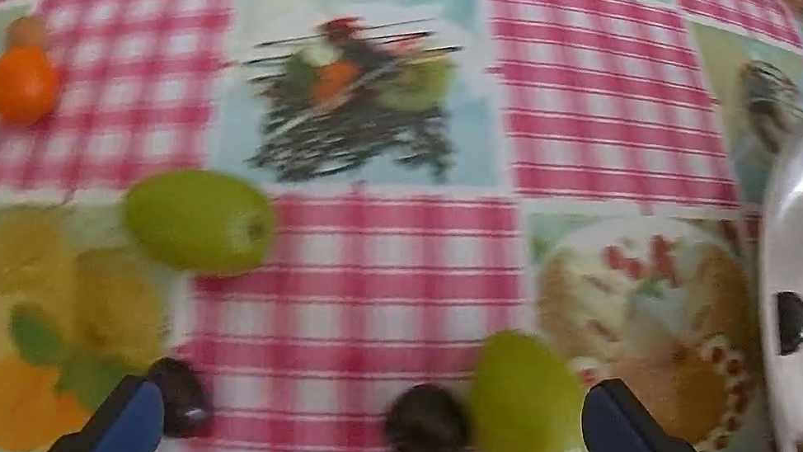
From this vantage point, how far off is the orange at <22, 83>?
a: 7 in
b: 1 in
c: 2 in
d: 4 in
a

In this image, is the green fruit at <196, 221> narrower than 0.7 in?
a: No
b: Yes
a

Give the depth of the green fruit at <196, 221> relative to the camera.
a: 4 in
b: 6 in
b

